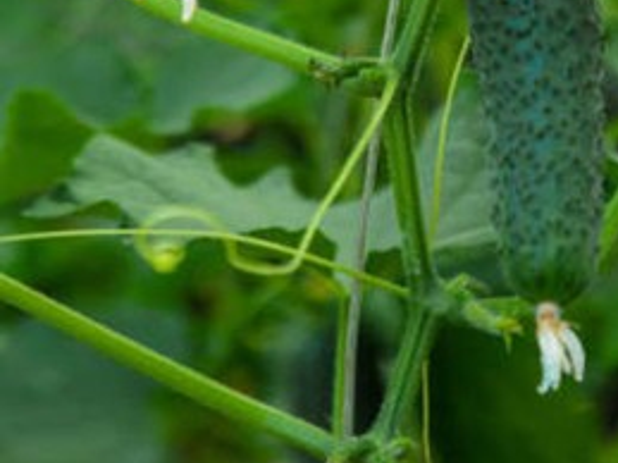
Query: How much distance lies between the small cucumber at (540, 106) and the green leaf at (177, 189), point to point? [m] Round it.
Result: 0.20 meters
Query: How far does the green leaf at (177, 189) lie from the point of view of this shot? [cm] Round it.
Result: 103 centimeters
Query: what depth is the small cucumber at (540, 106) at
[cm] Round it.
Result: 87 centimeters
